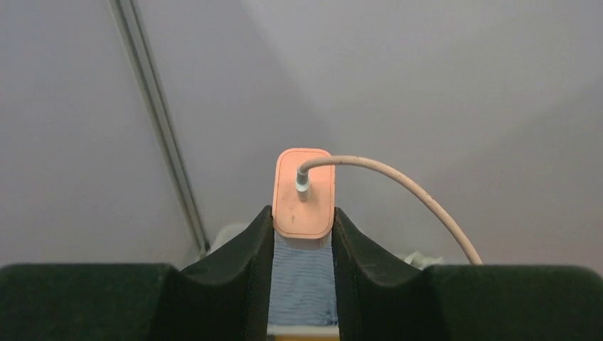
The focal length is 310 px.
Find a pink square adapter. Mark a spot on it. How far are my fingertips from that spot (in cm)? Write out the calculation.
Where the fingertips would meet: at (305, 211), depth ≈ 14.9 cm
Pink square adapter: at (302, 218), depth ≈ 13.0 cm
Forward = object depth − fingertip depth = 13.0 − 14.9 = -1.9 cm
Right of the fingertips ≈ -0.1 cm
Down from the fingertips ≈ 0.0 cm
Total distance = √(forward² + right² + down²) = √((-1.9)² + (-0.1)² + 0.0²) = 1.9 cm
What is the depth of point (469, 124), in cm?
55.4
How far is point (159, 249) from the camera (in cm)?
67.7
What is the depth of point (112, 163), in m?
0.526
